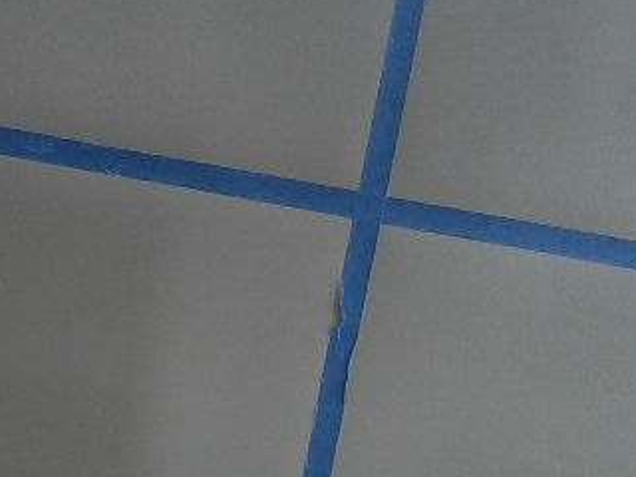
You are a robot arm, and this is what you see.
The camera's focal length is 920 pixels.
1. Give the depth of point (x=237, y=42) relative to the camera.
approximately 331 millimeters
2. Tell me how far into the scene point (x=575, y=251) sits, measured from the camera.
approximately 342 millimeters
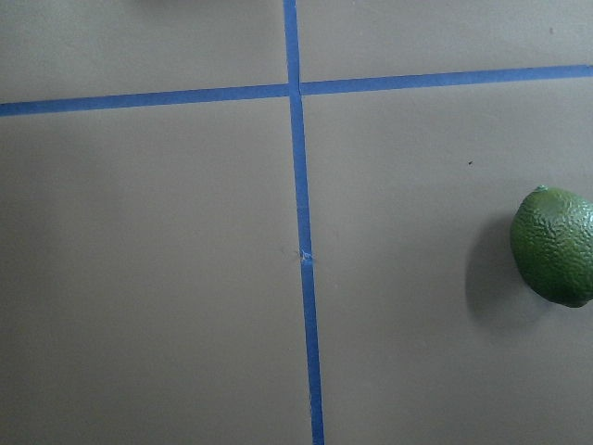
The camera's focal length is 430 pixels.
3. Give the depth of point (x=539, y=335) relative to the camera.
approximately 353 millimeters
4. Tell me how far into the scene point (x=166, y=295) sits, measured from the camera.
approximately 348 millimeters
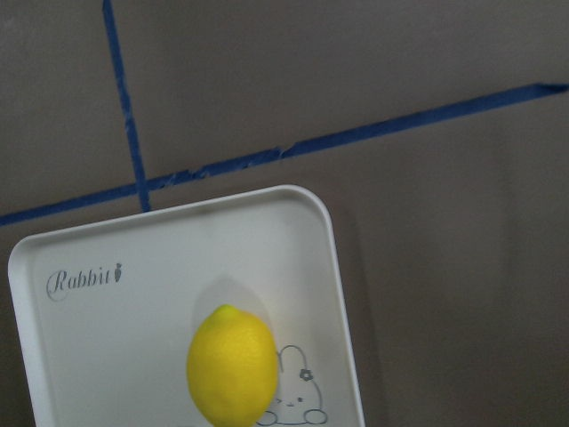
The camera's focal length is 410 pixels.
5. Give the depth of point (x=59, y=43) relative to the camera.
approximately 367 millimeters
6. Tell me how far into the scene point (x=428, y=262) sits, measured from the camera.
approximately 293 millimeters
